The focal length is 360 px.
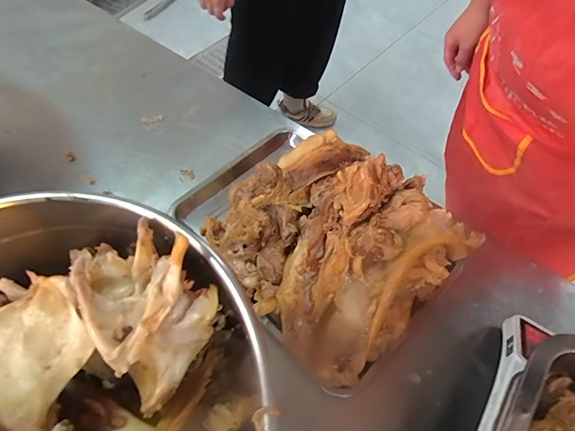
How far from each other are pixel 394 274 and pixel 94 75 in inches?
25.89

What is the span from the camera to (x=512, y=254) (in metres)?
0.537

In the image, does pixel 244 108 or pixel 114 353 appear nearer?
pixel 114 353

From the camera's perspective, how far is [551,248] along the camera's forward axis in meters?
0.553

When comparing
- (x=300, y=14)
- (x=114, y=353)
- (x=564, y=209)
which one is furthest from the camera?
(x=300, y=14)

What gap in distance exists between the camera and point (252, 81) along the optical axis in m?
1.187

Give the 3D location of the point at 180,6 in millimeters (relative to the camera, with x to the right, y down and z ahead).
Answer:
(-681, -1329, 2312)

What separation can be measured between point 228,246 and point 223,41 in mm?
1987

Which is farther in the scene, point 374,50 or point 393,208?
point 374,50

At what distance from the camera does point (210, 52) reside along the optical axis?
2.034 meters

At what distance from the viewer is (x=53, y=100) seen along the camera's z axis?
66.4 centimetres

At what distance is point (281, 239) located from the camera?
0.429 metres

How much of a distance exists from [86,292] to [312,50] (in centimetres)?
122.5

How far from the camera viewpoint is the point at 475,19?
0.567 metres

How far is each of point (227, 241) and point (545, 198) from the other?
1.382ft

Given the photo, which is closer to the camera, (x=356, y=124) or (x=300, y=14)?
(x=300, y=14)

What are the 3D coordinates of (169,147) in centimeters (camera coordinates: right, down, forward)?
(-19.9, -11.5, 61.5)

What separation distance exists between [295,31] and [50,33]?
2.209 feet

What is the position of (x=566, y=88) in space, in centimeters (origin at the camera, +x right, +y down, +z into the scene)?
(20.3, -9.2, 26.4)

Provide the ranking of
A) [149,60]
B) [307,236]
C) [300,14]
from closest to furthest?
[307,236], [149,60], [300,14]

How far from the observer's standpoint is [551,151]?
0.433 meters

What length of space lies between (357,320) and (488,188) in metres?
0.341

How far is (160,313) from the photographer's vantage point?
23.5 centimetres
